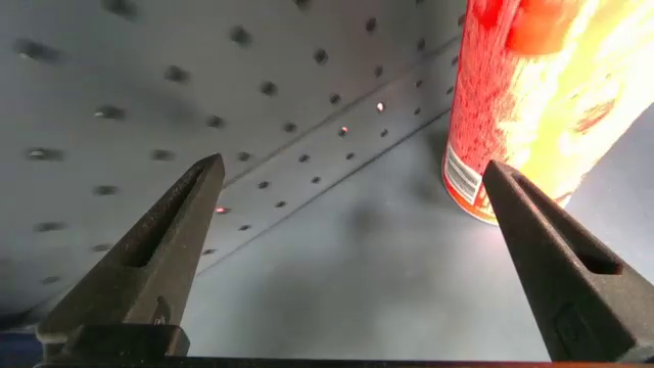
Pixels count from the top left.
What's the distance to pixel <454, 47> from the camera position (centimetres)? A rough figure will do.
17cm.
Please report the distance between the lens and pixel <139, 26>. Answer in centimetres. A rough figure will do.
10cm.
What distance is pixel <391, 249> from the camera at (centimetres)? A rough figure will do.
19cm.
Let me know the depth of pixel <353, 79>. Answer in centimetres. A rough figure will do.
15cm.
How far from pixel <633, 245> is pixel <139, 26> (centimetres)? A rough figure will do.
24cm.
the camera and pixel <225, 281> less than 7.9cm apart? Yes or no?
No.
